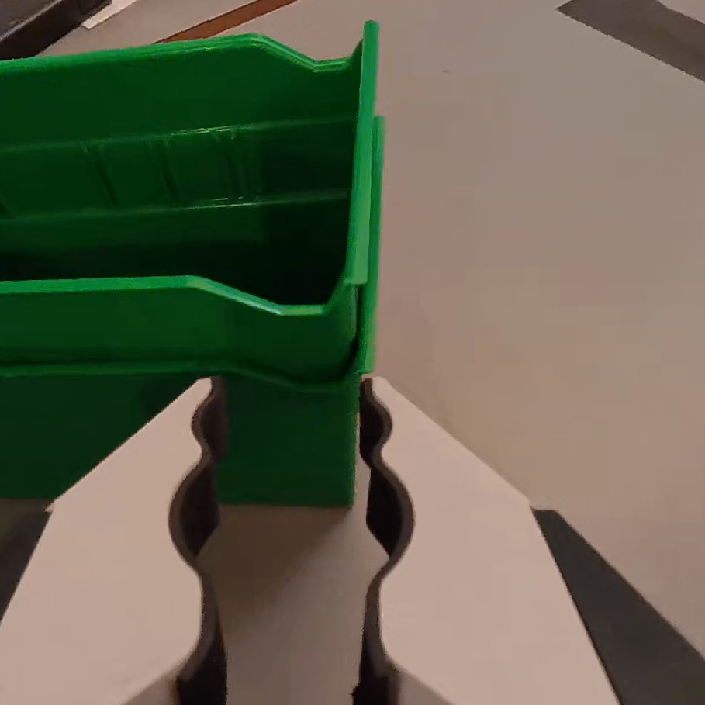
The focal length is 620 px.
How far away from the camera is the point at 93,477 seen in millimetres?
94

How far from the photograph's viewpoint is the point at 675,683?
0.068 m

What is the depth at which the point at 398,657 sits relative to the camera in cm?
6.8

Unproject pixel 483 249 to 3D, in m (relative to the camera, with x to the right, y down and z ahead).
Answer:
(0.062, -0.047, 0.328)

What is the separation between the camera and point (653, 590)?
21.3cm

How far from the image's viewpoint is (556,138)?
0.380 meters

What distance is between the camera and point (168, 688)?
0.202 feet

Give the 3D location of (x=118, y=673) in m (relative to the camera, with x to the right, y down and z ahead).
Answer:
(-0.026, 0.036, 0.062)

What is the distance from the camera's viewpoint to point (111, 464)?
97 mm

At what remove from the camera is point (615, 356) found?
0.279 m

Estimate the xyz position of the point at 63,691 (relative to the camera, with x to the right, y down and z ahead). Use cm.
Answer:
(-3.1, 3.7, 6.0)

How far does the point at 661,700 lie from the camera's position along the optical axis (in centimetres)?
6.6
